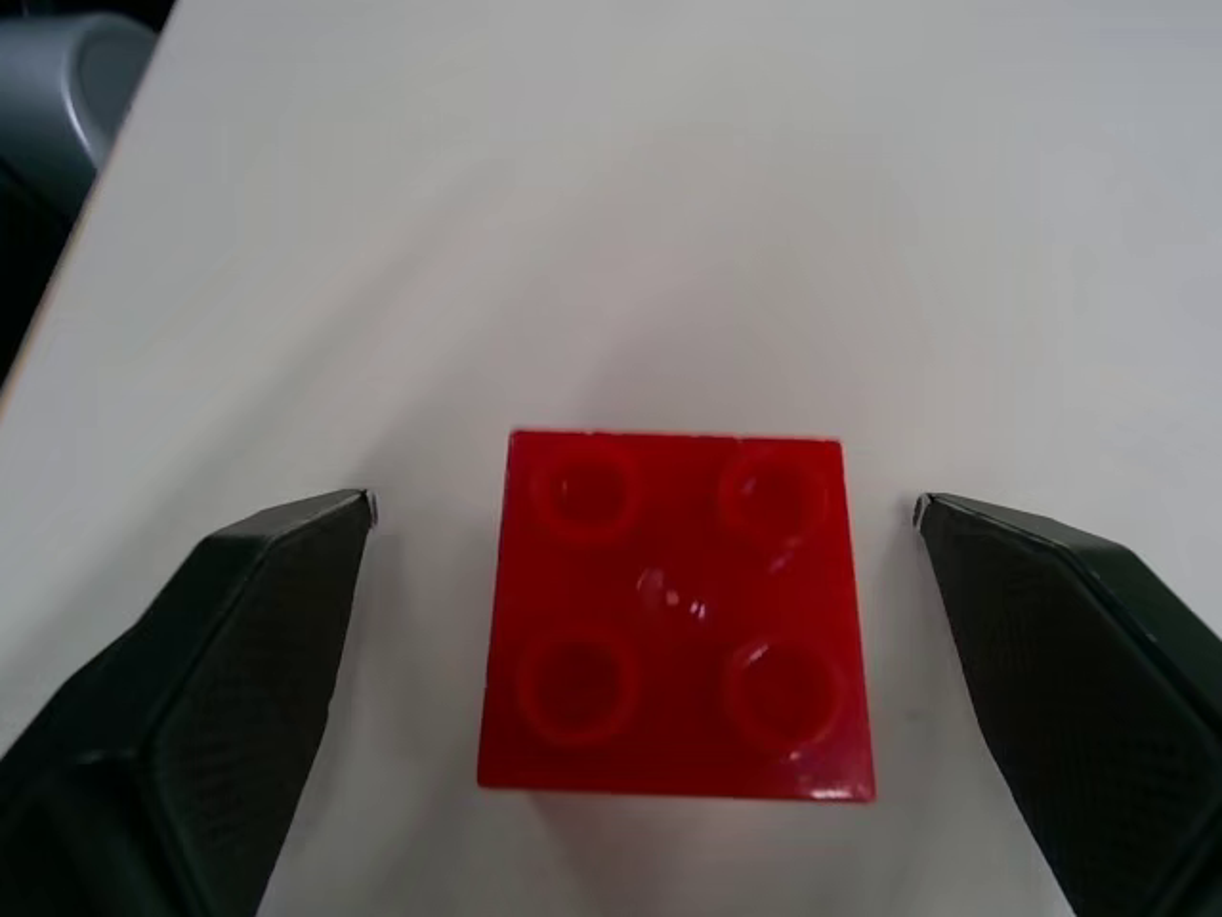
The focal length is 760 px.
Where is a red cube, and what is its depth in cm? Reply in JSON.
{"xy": [676, 648], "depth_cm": 6.8}
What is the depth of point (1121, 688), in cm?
6.3
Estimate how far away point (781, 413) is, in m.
0.110
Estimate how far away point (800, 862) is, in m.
0.081
